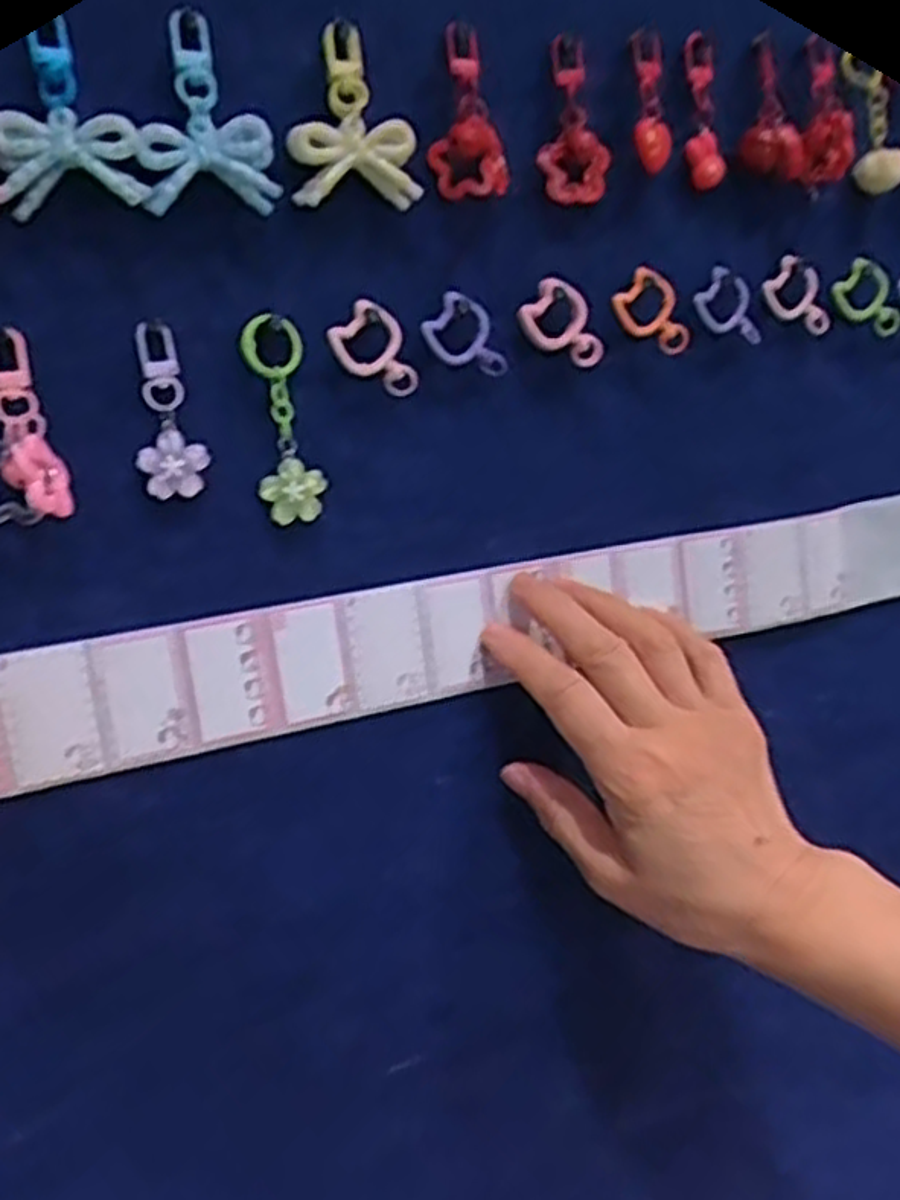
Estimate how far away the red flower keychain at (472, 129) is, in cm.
39.3
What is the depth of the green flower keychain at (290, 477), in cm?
38.5
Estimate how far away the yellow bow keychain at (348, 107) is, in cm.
37.7
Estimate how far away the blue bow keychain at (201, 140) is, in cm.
35.8
